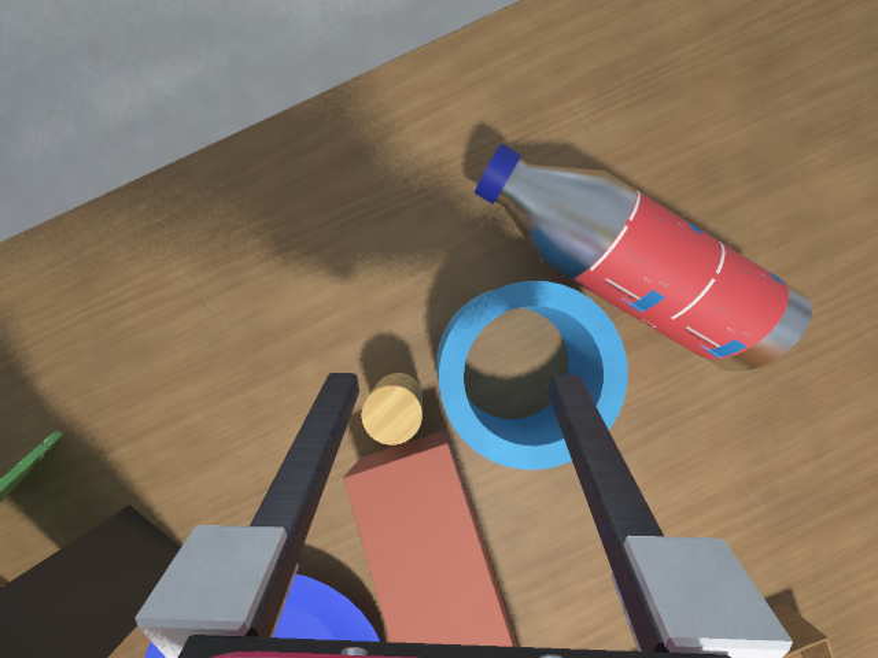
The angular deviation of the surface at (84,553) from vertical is 0 deg.
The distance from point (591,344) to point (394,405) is 4.5 inches.
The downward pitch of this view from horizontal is 87 deg.
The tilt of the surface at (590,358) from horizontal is 90 deg.
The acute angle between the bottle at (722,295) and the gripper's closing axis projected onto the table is 30 deg.
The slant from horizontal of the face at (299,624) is 0 deg.
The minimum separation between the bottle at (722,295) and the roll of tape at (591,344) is 0.4 inches.
